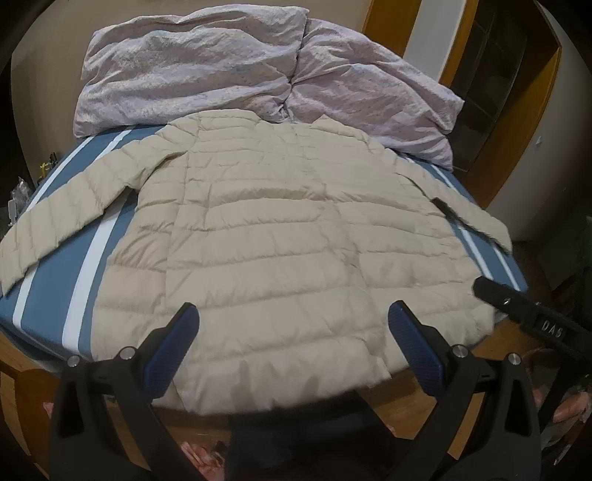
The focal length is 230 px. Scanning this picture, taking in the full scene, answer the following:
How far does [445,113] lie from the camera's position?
1.796 ft

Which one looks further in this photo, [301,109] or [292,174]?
[301,109]

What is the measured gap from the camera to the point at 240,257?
0.223 m

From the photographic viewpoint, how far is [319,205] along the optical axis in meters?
0.301

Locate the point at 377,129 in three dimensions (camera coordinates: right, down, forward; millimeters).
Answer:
(229, -314, 551)

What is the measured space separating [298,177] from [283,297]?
195 millimetres

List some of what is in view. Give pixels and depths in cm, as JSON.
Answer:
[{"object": "beige quilted jacket", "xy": [281, 237], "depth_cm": 24.7}, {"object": "crumpled lilac duvet", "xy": [229, 67], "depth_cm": 40.6}]

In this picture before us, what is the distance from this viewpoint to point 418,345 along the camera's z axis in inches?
2.86

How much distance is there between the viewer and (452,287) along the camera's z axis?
262mm

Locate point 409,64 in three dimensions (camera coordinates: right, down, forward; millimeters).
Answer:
(339, -529, 457)

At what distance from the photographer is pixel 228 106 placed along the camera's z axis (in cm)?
46.0

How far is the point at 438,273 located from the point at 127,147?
1.863 ft

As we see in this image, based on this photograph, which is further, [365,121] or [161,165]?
[365,121]

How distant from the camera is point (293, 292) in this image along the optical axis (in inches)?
8.07

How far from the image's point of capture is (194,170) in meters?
0.304

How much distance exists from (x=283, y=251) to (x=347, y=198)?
0.476ft

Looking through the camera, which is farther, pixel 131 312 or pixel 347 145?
pixel 347 145

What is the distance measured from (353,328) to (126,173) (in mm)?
353
